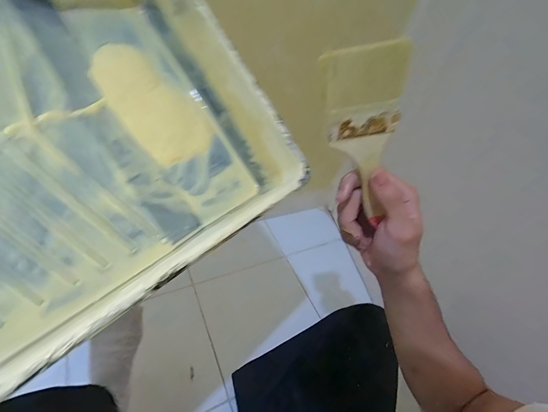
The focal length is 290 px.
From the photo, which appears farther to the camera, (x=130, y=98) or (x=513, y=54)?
(x=130, y=98)

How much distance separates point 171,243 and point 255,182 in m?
0.113

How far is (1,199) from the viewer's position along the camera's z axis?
183 mm

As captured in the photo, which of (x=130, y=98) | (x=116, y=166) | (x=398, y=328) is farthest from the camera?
(x=398, y=328)

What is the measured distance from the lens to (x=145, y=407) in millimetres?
574

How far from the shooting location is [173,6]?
27.1 centimetres

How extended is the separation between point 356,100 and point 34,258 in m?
0.246

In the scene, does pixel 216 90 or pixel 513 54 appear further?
pixel 216 90

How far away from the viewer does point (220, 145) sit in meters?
0.302

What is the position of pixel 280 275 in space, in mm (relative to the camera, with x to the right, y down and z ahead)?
(21, 216, 892)

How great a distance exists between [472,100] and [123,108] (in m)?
0.285

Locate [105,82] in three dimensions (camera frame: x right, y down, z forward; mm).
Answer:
(-149, -109, 253)

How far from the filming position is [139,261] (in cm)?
21.5

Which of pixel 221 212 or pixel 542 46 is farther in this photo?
pixel 221 212

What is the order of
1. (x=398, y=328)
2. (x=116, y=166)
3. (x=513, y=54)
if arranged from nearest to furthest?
(x=513, y=54), (x=116, y=166), (x=398, y=328)

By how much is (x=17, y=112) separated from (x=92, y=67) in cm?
7.5

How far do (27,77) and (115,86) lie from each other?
0.061 m

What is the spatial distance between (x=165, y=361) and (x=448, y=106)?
70.1 cm

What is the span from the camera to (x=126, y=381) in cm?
49.4

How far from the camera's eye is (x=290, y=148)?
0.844 feet

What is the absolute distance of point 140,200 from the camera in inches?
8.99

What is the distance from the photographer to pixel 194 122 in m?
0.294

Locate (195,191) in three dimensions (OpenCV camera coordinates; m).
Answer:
(-0.075, -0.014, 0.273)
